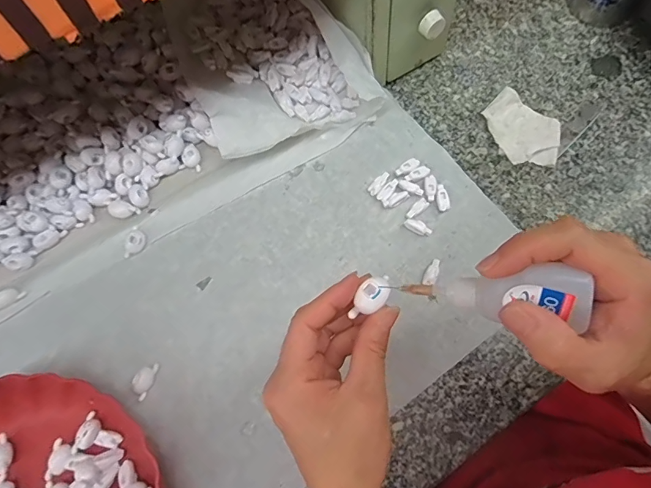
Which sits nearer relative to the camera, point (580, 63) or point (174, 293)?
point (174, 293)

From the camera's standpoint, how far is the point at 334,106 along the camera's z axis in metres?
0.466

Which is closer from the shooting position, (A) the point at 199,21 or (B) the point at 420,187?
(B) the point at 420,187

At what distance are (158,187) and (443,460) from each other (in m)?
0.395

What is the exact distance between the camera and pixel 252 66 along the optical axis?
47.1 cm

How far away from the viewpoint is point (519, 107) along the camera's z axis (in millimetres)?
461

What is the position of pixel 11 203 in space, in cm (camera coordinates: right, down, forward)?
(-31.6, -4.1, 44.5)

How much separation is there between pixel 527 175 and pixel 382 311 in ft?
0.977

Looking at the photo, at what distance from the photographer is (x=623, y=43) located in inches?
19.04

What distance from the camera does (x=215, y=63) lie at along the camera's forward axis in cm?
47.7

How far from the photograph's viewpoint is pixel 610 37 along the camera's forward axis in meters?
0.489

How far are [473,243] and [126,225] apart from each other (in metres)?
0.367

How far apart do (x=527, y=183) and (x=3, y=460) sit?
565mm

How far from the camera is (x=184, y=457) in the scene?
0.379 metres

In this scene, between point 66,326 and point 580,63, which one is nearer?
point 66,326

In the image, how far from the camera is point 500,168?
17.64 inches

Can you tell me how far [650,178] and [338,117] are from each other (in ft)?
1.138

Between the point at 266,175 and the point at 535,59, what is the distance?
0.355 meters

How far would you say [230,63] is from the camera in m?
0.477

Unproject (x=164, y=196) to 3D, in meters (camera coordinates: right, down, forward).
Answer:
(-0.173, -0.052, 0.465)

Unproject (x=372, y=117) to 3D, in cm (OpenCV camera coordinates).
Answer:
(5.5, -14.4, 47.2)
